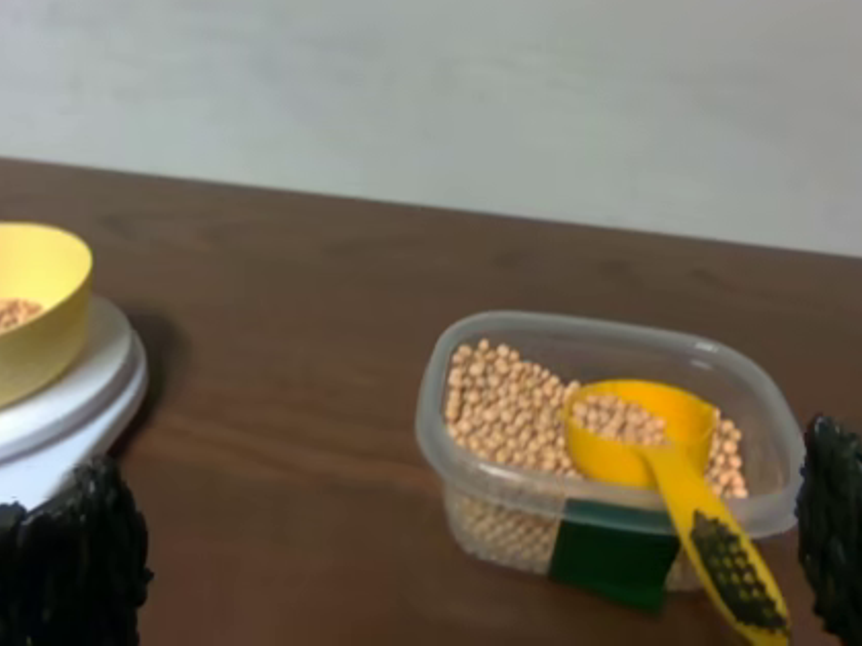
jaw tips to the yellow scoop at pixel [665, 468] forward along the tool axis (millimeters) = 125
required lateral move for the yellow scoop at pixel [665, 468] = right
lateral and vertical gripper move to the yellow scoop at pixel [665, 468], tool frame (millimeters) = right 81; down 99
